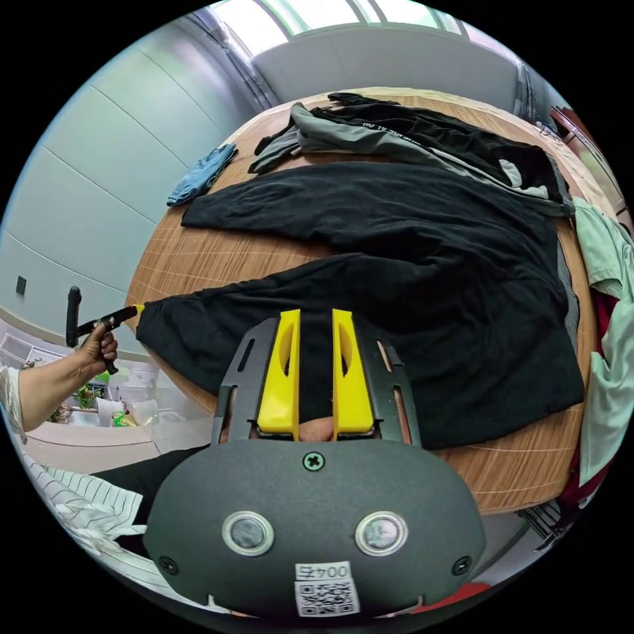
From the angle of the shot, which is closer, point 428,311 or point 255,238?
point 428,311

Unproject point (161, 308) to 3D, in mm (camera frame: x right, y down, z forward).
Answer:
(-420, -37, 386)

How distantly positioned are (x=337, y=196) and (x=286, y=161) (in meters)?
0.275

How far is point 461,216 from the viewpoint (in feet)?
0.674

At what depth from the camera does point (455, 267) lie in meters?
0.167

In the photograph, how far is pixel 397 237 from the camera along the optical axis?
0.219 meters

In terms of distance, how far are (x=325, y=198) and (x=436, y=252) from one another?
0.213 meters

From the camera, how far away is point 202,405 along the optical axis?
287 millimetres

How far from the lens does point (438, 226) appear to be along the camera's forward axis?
0.212 m

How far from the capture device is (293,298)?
261 millimetres

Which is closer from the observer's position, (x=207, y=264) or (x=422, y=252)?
(x=422, y=252)

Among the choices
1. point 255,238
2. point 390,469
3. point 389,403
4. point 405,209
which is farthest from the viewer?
point 255,238

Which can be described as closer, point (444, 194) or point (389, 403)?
point (389, 403)

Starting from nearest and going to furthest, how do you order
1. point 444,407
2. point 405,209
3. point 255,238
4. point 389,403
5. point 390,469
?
point 390,469 → point 389,403 → point 444,407 → point 405,209 → point 255,238

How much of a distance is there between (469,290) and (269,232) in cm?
33.3

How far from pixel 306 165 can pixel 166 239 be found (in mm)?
577

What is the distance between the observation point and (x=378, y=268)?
209mm

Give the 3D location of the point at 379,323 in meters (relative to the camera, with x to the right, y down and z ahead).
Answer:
(0.074, 0.002, 0.215)

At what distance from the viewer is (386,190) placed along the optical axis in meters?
0.255

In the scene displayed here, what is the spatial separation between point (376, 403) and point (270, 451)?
0.142 ft

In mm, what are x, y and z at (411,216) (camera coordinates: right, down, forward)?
(140, -158, 230)

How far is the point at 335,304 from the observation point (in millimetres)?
238

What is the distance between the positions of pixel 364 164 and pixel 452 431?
1.534 feet
